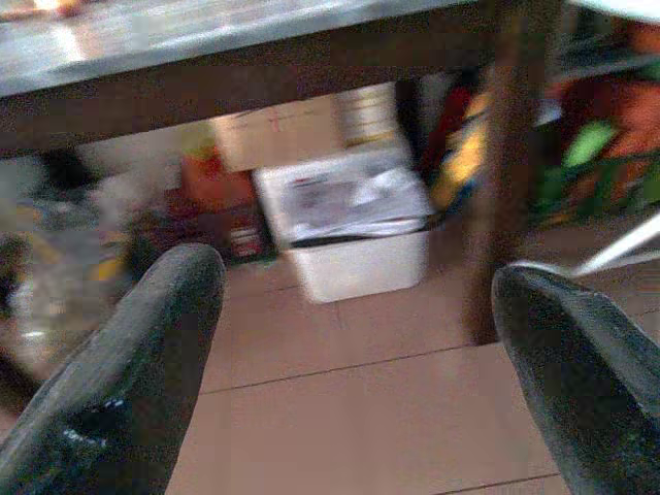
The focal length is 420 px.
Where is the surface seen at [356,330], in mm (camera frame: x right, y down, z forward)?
(52, 193, 976)

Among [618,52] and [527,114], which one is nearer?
[527,114]

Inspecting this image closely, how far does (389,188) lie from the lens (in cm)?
92.4

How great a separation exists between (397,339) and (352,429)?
221mm

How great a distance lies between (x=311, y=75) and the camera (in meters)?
0.49

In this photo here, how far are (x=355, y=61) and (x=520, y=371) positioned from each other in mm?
460

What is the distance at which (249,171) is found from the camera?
3.569 feet

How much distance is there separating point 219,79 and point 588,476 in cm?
50.1

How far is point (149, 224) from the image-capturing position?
112.0 cm

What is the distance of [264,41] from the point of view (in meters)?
0.43

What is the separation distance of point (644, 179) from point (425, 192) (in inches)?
20.41

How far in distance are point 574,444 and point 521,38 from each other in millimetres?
525

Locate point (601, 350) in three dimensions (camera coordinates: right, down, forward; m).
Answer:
(0.043, 0.016, 0.067)

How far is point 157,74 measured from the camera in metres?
0.47

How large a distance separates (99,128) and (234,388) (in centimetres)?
62.2

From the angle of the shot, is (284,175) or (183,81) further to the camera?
(284,175)

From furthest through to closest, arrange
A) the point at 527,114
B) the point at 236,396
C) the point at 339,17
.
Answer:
the point at 236,396
the point at 527,114
the point at 339,17

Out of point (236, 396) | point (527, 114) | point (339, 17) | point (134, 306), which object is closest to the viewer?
point (134, 306)

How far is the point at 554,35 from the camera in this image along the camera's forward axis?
48.3 cm

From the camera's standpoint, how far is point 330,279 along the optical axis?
0.99 m

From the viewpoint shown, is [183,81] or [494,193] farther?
[494,193]

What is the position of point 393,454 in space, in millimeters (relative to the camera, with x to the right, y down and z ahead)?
(110, 383, 773)

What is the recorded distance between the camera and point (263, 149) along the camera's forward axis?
1.01 meters
